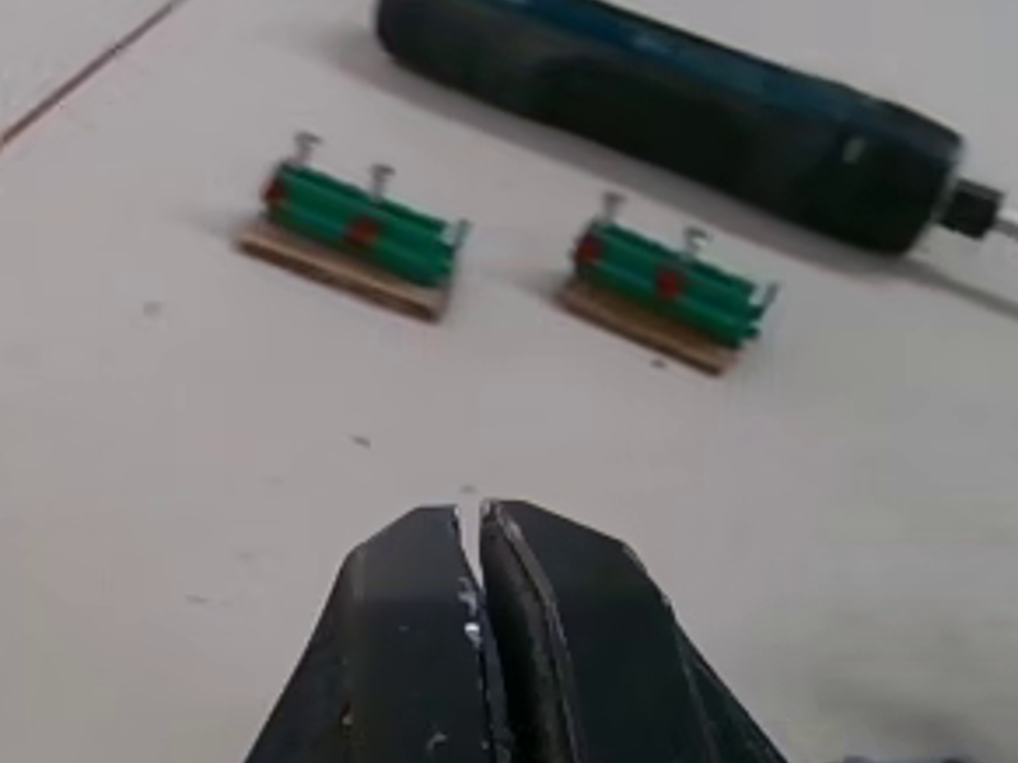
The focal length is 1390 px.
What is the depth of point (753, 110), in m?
0.368
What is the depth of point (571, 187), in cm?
37.2
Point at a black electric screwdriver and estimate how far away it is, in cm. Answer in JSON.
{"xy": [841, 162], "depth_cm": 36.4}
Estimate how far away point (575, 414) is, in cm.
29.7
